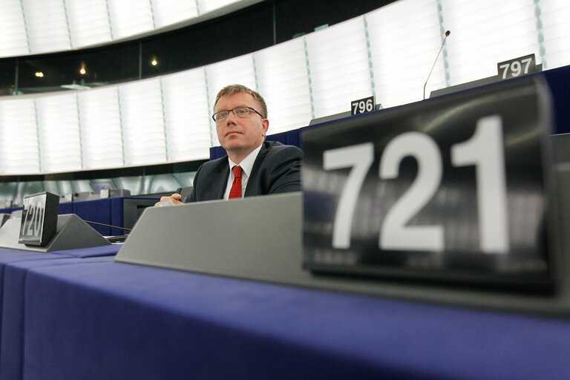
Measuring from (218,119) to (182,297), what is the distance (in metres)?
1.45

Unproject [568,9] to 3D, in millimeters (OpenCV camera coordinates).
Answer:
(2714, -1732, 3311)

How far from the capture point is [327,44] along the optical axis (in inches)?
191

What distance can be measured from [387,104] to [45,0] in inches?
262

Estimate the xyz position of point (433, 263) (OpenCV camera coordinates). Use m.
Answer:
(0.10, 0.05, 0.24)

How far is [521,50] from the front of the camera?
3.58 m

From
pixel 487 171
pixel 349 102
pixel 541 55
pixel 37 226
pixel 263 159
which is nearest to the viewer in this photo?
pixel 487 171

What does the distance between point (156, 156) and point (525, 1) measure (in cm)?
556

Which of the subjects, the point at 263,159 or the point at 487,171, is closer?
the point at 487,171

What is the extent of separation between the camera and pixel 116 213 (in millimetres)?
3842

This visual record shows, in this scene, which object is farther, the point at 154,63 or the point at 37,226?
the point at 154,63

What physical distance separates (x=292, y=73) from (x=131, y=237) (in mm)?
5002

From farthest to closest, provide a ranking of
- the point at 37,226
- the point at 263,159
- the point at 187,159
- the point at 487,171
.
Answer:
the point at 187,159 → the point at 263,159 → the point at 37,226 → the point at 487,171

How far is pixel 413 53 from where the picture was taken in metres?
4.26

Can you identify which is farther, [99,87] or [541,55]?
[99,87]

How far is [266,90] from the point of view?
5.44m

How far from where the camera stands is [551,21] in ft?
11.2

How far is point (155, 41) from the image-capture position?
6.29m

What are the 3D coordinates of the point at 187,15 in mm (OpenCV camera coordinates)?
(-1633, -2911, 5777)

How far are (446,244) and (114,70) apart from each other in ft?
24.4

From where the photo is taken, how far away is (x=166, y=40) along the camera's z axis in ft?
20.4

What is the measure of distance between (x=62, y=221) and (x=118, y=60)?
21.7 ft

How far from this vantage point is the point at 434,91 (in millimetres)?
2432
